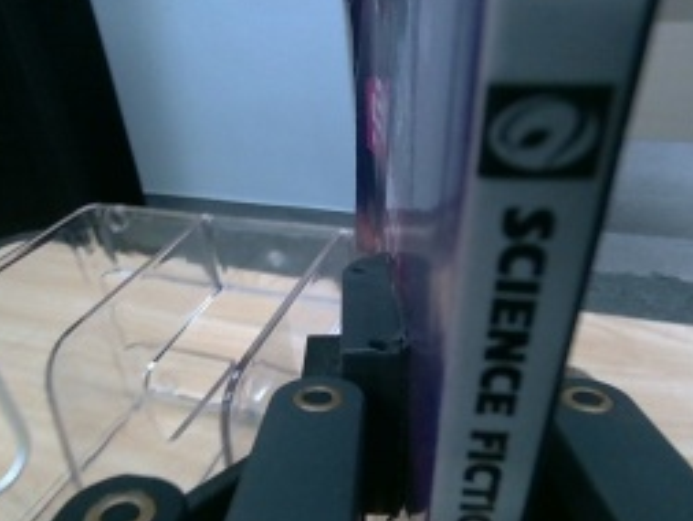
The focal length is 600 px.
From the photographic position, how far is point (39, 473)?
0.339m

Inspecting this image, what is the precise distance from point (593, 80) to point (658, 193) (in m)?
1.942

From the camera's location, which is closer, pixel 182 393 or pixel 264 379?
pixel 264 379

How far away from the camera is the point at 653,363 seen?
0.383 meters

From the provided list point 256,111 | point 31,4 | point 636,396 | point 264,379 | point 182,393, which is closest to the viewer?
point 264,379

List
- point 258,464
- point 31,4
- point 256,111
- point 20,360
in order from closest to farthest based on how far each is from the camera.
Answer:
point 258,464 → point 20,360 → point 31,4 → point 256,111

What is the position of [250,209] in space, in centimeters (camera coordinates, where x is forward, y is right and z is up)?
(186.0, -29.6, 15.7)

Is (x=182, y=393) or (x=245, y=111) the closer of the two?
(x=182, y=393)

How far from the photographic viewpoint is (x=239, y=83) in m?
1.625

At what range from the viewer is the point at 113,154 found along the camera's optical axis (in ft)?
5.625

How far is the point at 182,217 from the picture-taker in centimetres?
32.2

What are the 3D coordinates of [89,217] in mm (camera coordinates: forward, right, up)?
(337, -144, 24)

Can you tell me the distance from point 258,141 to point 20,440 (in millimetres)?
1460

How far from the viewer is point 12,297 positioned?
1.003 feet

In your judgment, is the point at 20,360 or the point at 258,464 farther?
the point at 20,360

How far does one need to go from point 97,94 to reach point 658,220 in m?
1.571

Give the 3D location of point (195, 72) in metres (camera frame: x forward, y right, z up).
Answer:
(1.650, -0.413, 0.516)

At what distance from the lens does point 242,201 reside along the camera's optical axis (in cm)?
186.3

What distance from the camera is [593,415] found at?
69 mm

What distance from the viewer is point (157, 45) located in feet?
5.379

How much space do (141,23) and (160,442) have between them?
1517 millimetres

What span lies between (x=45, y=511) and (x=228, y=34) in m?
1.420

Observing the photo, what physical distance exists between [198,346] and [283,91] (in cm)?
126.0
